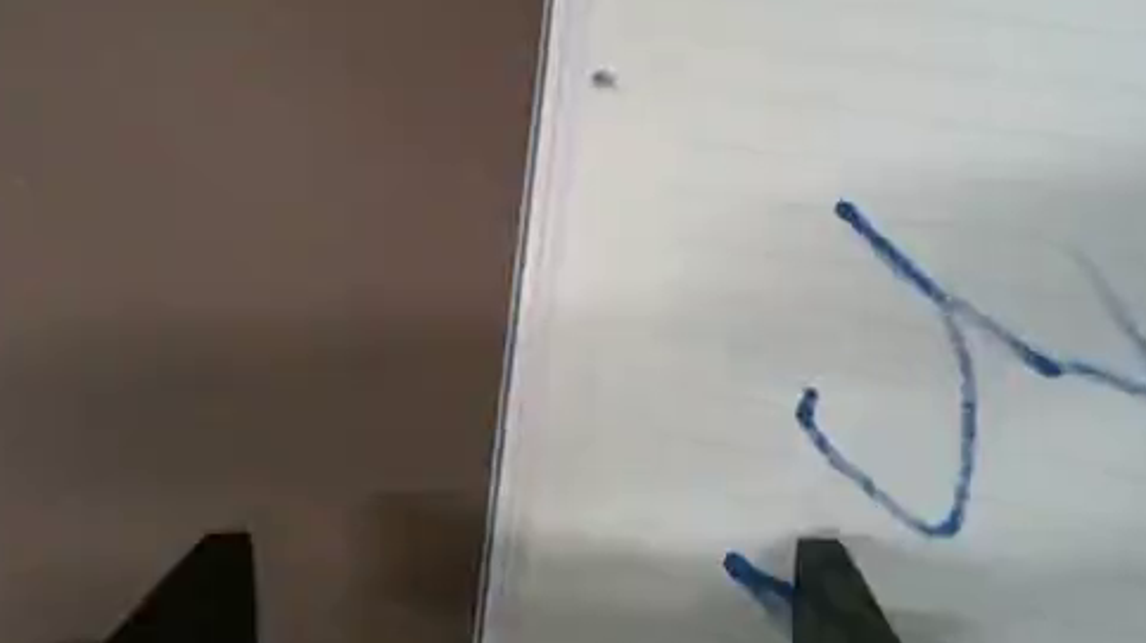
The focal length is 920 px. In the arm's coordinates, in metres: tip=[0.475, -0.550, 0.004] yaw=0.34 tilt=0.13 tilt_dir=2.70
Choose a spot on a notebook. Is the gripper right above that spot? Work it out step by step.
Notebook: pixel (931, 226)
Spot straight below the gripper: (534, 542)
Offset right in the picture ≈ 0.064 m
Offset up in the picture ≈ 0.055 m
Picture right, in the arm's axes = (cos(yaw), sin(yaw)) = (cos(0.34), sin(0.34)) = (0.943, 0.333)
Picture up, in the arm's axes = (-sin(yaw), cos(yaw)) = (-0.333, 0.943)
Move = offset right × picture right + offset up × picture up = 0.064 × (0.943, 0.333) + 0.055 × (-0.333, 0.943) = (0.042, 0.073) m
Goal = tip + move = (0.475, -0.550) + (0.042, 0.073) = (0.517, -0.477) m
Distance to move = √(0.042² + 0.073²) = 0.084 m
Lined up (within 0.02 m)? 0.084 ≥ 0.02, so no
